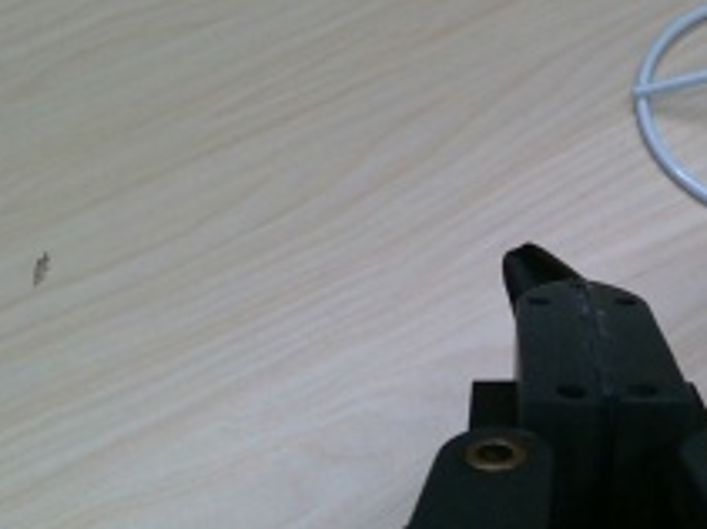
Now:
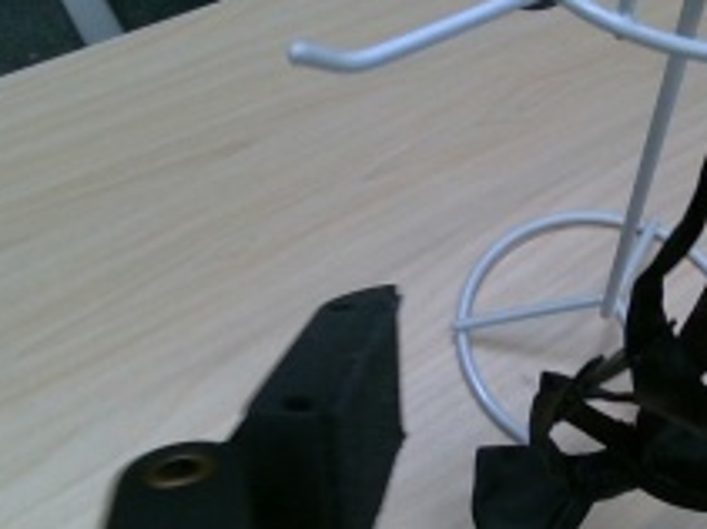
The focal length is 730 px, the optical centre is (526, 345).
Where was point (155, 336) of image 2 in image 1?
[341, 100]
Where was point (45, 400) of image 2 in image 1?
[241, 151]
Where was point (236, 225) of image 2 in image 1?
[415, 7]
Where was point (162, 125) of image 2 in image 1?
out of view
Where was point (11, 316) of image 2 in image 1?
[210, 81]
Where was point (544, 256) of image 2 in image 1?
out of view
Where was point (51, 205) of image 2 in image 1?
out of view
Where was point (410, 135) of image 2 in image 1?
out of view
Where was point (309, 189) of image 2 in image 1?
out of view
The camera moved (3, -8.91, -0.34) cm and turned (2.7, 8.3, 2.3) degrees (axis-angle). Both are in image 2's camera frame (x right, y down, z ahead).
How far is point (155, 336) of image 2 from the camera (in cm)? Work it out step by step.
Match in image 1: (341, 100)
Lens distortion: small
Without the rotation = (341, 100) rotated by (-2.7, -8.3, -2.3) degrees = (217, 137)
Disparity in y = 137 - 336 = -199 px
Pixels from centre = 137 - 345 = -208 px
Depth = (focal length * move down - pixels from centre * move ahead) / disparity = (730 * (-8.91) - (-208) * (-0.34)) / (-199) = (-6504.3 - 70.72) / (-199) = -6575.02 / (-199) = 33.0 cm
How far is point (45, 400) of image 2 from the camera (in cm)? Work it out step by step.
Match in image 1: (241, 151)
Lens distortion: small
Without the rotation = (241, 151) rotated by (-2.7, -8.3, -2.3) degrees = (107, 189)
Disparity in y = 189 - 400 = -211 px
Pixels from centre = 189 - 345 = -156 px
Depth = (focal length * move down - pixels from centre * move ahead) / disparity = (730 * (-8.91) - (-156) * (-0.34)) / (-211) = (-6504.3 - 53.04) / (-211) = -6557.34 / (-211) = 31.1 cm
